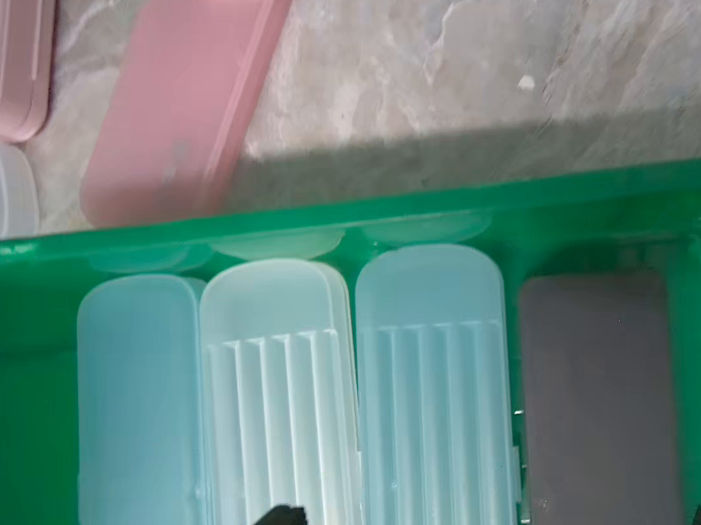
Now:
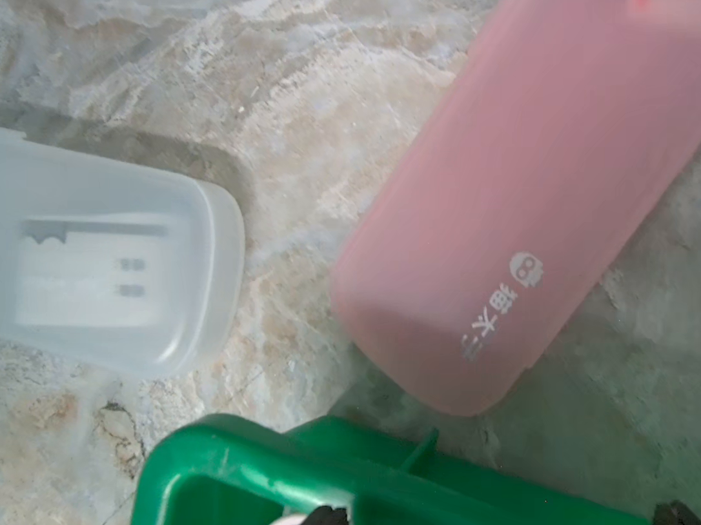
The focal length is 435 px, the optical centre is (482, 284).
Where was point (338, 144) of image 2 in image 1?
[84, 133]
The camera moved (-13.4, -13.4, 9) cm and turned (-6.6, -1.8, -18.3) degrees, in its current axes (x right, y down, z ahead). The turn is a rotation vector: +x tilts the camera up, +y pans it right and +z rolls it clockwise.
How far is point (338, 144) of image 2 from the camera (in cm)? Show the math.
Match in image 1: (84, 133)
Lens distortion: small, but non-square pixels can throw off triangulation
Depth ≈ 16.0 cm
